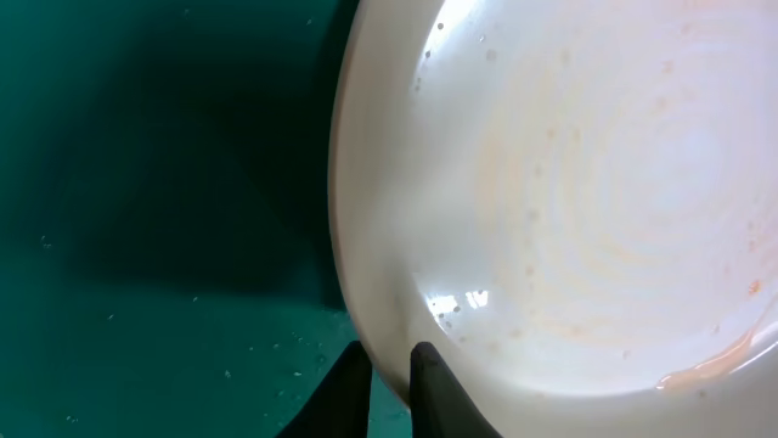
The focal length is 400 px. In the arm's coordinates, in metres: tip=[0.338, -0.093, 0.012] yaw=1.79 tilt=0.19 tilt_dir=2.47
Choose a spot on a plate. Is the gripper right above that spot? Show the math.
Plate: pixel (585, 152)
Going straight down, the gripper lands at: (378, 317)
Gap right in the image ≈ 0.051 m
Gap up in the image ≈ 0.047 m
Image right, in the arm's axes = (cos(yaw), sin(yaw)) = (cos(1.79), sin(1.79)) = (-0.217, 0.976)
Image up, in the arm's axes = (-sin(yaw), cos(yaw)) = (-0.976, -0.217)
Move = gap right * image right + gap up * image up = 0.051 * (-0.217, 0.976) + 0.047 * (-0.976, -0.217) = (-0.057, 0.040) m
Target = tip + move = (0.338, -0.093) + (-0.057, 0.040) = (0.281, -0.053) m
Distance to move = sqrt((-0.057)^2 + 0.040^2) = 0.070 m
Lined up (within 0.02 m)? 0.070 >= 0.02, so no
